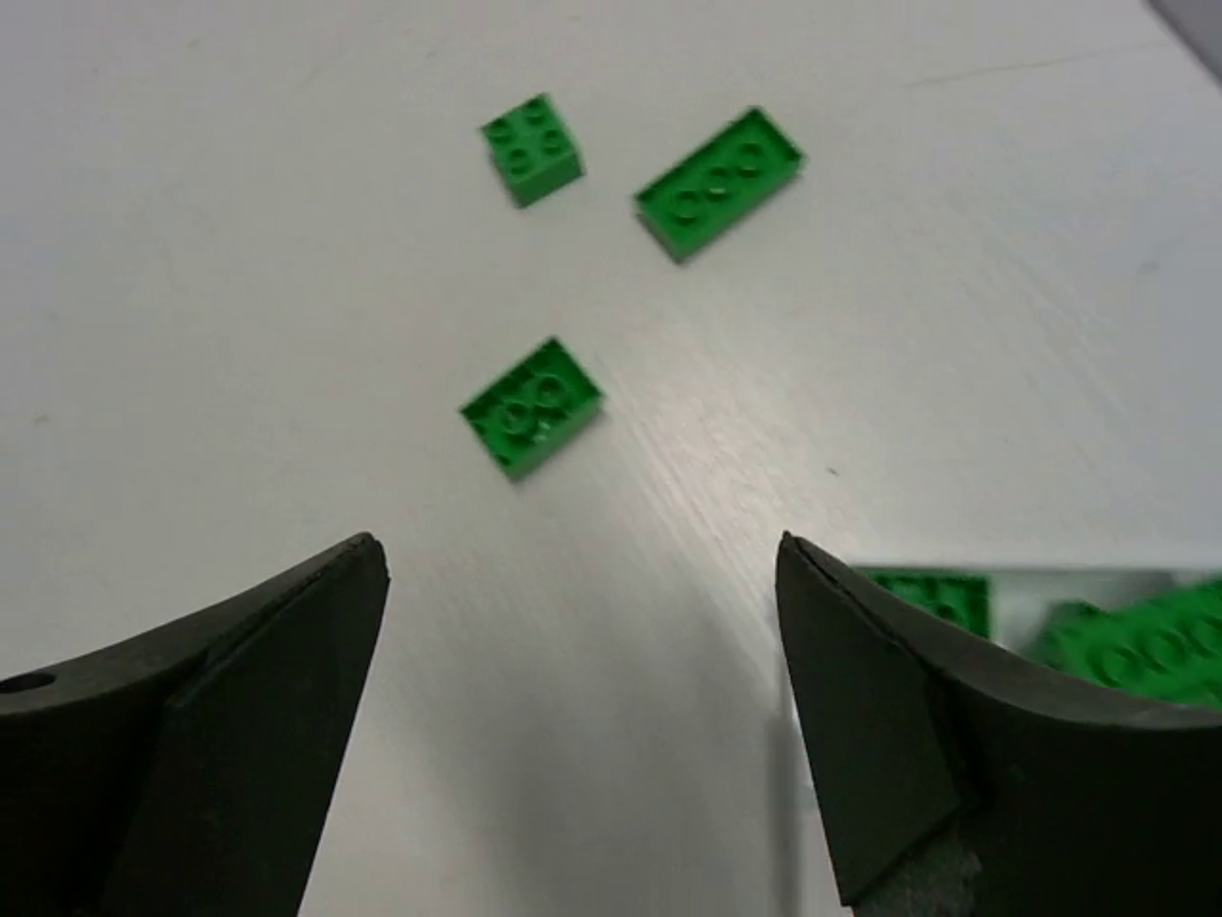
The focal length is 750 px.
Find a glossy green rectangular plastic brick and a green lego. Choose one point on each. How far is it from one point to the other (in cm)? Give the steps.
Glossy green rectangular plastic brick: at (749, 161), depth ≈ 30.5 cm
Green lego: at (537, 157), depth ≈ 30.4 cm
Offset in the image plane ≈ 8.7 cm
Depth offset = 30.5 - 30.4 = 0.1 cm
Straight-line distance = sqrt(offset in the image plane^2 + depth offset^2) = sqrt(8.7^2 + 0.1^2) = 8.7 cm
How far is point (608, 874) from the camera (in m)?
0.274
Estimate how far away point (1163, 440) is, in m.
0.276
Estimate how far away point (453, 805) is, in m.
0.284
